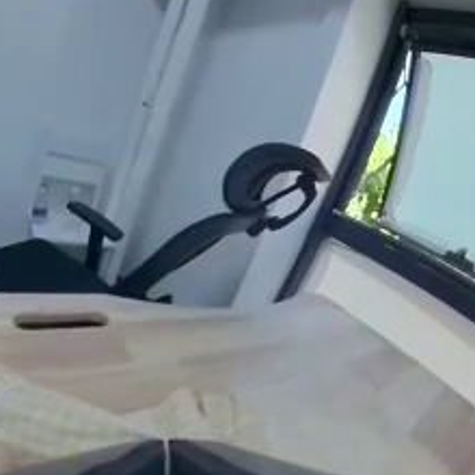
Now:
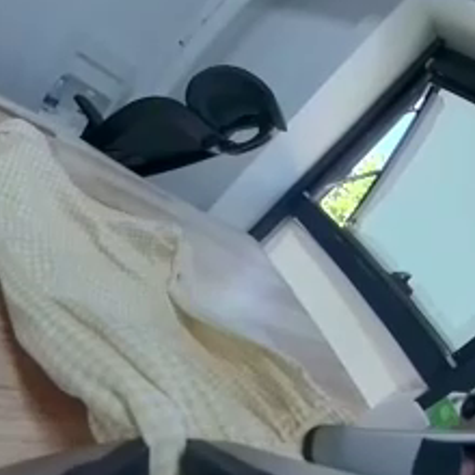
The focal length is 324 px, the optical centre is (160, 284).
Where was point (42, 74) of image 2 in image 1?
[20, 188]
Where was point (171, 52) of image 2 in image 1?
[140, 118]
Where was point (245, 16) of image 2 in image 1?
[197, 53]
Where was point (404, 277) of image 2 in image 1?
[460, 253]
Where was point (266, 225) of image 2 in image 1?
[304, 261]
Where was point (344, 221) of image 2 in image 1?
[376, 219]
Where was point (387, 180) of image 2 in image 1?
[403, 163]
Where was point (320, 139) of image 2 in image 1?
[332, 152]
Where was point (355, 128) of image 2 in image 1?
[359, 126]
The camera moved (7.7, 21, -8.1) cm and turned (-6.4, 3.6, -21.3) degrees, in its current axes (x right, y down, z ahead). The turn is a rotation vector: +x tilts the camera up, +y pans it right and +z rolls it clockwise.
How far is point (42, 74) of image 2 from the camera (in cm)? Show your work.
Same point in image 1: (20, 188)
Lens distortion: too large to triangulate
Depth ≈ 145.5 cm
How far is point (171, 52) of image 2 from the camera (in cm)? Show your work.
Same point in image 1: (140, 118)
Lens distortion: too large to triangulate
Depth ≈ 136.0 cm
